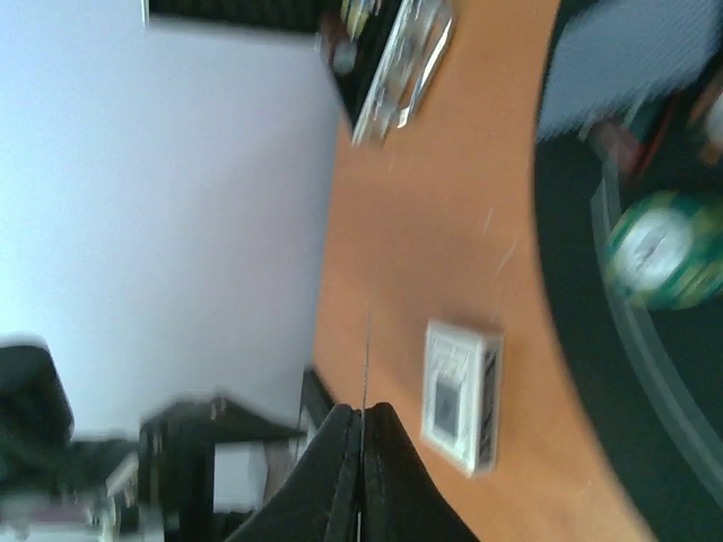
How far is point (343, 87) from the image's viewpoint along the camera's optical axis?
49.1cm

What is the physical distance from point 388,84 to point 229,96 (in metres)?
0.263

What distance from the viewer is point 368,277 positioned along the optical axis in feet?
1.597

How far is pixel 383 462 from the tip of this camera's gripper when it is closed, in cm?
2.9

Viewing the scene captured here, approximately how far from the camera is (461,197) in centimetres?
33.4

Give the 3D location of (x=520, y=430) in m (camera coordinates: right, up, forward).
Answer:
(0.098, -0.100, 0.274)

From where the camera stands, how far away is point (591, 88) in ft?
0.704

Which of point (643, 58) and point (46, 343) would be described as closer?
point (643, 58)

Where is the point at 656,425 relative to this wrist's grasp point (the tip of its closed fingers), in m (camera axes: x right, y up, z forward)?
(0.130, -0.035, 0.099)

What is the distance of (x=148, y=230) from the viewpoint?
0.581 m

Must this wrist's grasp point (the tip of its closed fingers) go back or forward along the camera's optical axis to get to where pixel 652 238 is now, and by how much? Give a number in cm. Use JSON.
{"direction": "forward", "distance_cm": 8.4}

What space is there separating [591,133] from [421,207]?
174mm

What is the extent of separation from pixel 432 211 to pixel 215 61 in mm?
372

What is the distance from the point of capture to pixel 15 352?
26.5 centimetres

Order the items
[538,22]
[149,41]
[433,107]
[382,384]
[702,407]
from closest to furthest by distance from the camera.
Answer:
[702,407] < [538,22] < [433,107] < [382,384] < [149,41]

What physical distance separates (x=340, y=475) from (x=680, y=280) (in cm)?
16.8

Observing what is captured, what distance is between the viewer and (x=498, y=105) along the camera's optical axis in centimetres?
29.8

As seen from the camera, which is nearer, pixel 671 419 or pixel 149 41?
pixel 671 419

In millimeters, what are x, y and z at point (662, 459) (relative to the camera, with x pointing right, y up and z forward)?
(132, -83, 192)

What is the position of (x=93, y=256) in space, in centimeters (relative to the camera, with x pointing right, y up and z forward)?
(-34.6, 1.7, 56.5)

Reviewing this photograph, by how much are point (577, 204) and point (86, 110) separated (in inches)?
21.53

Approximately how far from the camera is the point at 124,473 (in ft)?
0.899

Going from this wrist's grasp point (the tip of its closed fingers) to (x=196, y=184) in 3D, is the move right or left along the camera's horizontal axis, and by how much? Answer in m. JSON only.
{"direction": "left", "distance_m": 0.222}

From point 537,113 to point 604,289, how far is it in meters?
0.116

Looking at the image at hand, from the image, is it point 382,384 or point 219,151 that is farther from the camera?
point 219,151

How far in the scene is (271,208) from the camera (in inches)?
24.92

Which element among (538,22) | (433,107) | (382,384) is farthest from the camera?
(382,384)
